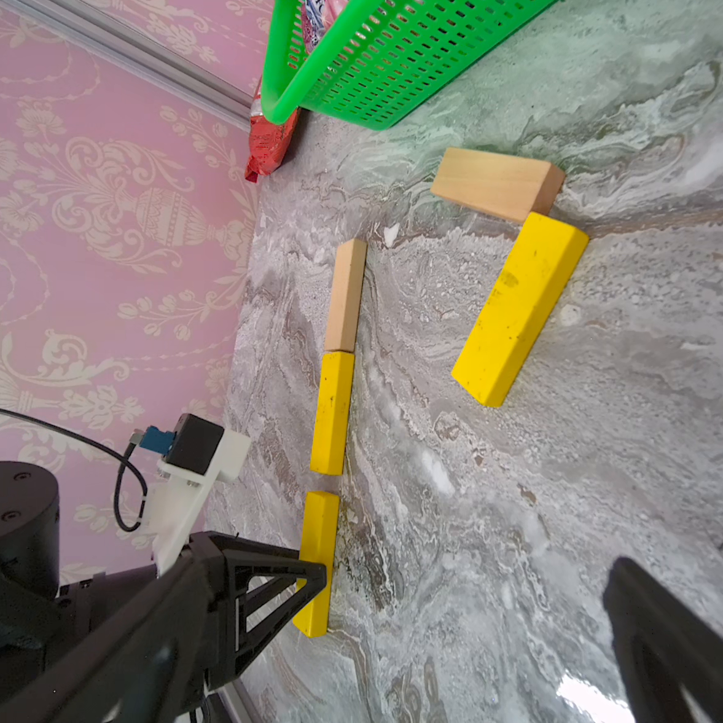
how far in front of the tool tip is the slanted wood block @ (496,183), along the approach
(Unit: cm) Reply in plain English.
The forward distance from the fingertips along the gripper's pointing direction to the slanted wood block @ (496,183) is 18.3 centimetres.
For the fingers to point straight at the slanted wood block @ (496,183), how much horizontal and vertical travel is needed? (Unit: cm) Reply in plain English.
The end effector points straight at the slanted wood block @ (496,183) after shifting 5.2 centimetres to the right and 6.1 centimetres up.
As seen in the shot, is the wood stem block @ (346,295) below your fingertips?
No.
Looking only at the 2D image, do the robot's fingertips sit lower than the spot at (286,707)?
No.
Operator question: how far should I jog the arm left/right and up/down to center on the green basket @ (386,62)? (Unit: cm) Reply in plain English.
For a straight-on approach to the green basket @ (386,62), shift the end effector 1.2 centimetres to the left and 12.3 centimetres up.
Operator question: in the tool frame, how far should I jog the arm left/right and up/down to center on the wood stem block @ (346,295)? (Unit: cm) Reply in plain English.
In the gripper's own frame, pointing the fingers straight at the wood stem block @ (346,295) calls for a shift of 4.7 centimetres to the left and 3.0 centimetres down.
